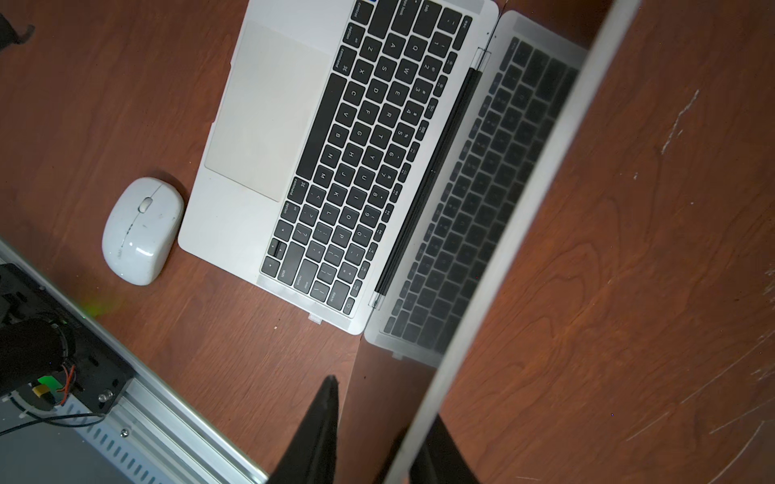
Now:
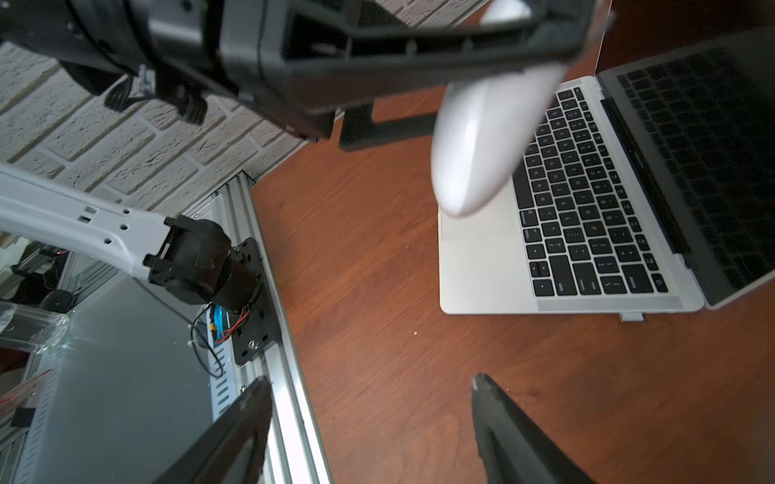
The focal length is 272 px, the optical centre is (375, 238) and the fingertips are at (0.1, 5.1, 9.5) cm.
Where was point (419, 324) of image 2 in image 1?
[277, 318]
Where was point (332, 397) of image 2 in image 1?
[220, 404]
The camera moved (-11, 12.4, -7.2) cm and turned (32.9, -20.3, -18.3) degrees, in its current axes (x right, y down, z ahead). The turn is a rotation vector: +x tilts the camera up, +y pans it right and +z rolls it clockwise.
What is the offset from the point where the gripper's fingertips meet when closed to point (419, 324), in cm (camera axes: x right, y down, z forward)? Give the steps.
Same point in image 1: (277, 318)
Lens distortion: small
With the camera's turn undone = (277, 318) rotated by (-32.9, 20.3, 18.3) degrees = (306, 492)
Disparity in y = 492 - 324 = 168 px
Pixels from centre = 492 - 238 = 254 px
Depth = (focal length * move down - pixels from centre * move ahead) / disparity = (272 * 12.4 - 254 * (-7.2)) / 168 = (3372.8 - (-1828.8)) / 168 = 5201.6 / 168 = 31.0 cm
Right of the camera: about 5.0 cm
Down from the camera: about 9.2 cm
From the fingertips = (right, down, depth) - fingertips = (5.0, 9.2, 31.0) - (0.1, 5.1, 9.5) = (4.9, 4.1, 21.5) cm
Between the fingers? no
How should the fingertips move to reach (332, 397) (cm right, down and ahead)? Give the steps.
Same point in image 1: (220, 404)
Lens distortion: small
With the camera's turn undone = (220, 404) rotated by (-32.9, 20.3, 18.3) degrees = (185, 592)
Disparity in y = 592 - 397 = 195 px
Pixels from centre = 592 - 238 = 354 px
Depth = (focal length * move down - pixels from centre * move ahead) / disparity = (272 * 12.4 - 354 * (-7.2)) / 195 = (3372.8 - (-2548.8)) / 195 = 5921.6 / 195 = 30.4 cm
Right of the camera: about -4.9 cm
Down from the camera: about 16.6 cm
From the fingertips = (right, down, depth) - fingertips = (-4.9, 16.6, 30.4) - (0.1, 5.1, 9.5) = (-5.0, 11.5, 20.9) cm
Between the fingers? no
